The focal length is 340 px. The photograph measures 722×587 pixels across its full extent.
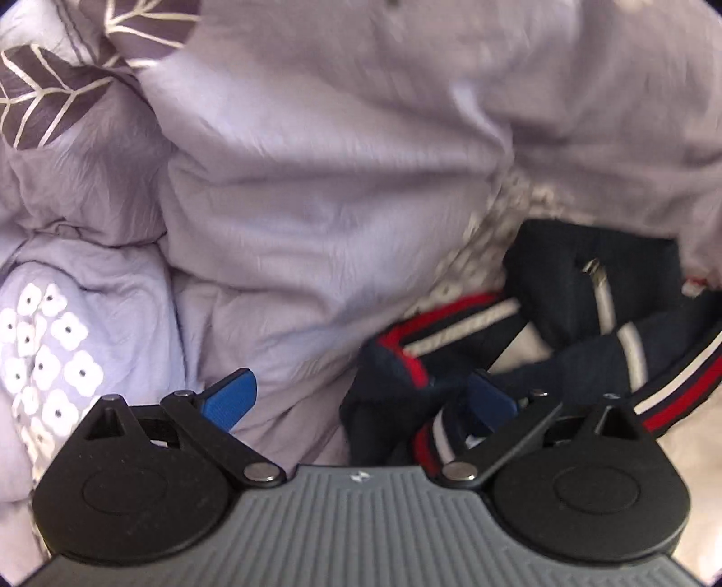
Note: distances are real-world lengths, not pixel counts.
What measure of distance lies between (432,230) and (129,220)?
200 mm

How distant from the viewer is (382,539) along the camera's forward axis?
44 mm

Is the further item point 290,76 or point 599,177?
point 599,177

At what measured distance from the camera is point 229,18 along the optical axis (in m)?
0.094

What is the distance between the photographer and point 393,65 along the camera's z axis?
0.398 ft

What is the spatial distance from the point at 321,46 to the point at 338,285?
12.3 cm

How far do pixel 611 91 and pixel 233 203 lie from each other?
0.236 m

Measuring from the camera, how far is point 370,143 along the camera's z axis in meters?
0.150

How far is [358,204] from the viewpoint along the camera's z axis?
183 mm

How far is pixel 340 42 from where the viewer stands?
0.364ft

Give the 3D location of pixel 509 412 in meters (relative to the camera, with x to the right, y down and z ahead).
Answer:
(0.049, 0.039, 0.099)

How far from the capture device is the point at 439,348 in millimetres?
218

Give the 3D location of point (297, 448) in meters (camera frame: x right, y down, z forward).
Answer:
(-0.045, 0.110, 0.219)

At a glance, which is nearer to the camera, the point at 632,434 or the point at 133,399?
the point at 632,434

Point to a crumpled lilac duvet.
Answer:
(316, 181)

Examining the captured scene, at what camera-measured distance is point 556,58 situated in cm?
11.8

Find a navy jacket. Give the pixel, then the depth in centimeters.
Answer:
(587, 289), 21.5 centimeters

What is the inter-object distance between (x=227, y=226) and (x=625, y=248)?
30.7 cm

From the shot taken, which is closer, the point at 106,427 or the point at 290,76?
the point at 106,427
